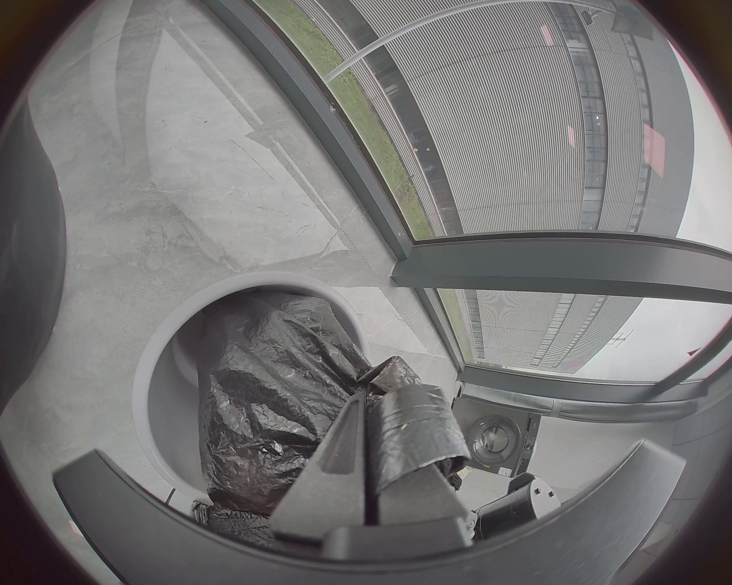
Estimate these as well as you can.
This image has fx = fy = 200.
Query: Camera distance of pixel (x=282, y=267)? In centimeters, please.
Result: 35.0 centimeters or so.
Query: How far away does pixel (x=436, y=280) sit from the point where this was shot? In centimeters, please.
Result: I'd say 53.4 centimeters.
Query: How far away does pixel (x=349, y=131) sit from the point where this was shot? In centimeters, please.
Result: Roughly 38.9 centimeters from the viewpoint.
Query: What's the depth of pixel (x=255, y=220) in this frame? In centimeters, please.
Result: 29.8 centimeters, roughly.
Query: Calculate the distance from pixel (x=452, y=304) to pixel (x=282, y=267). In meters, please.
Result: The distance is about 0.808 meters.
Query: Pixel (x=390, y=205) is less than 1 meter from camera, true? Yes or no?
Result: Yes.
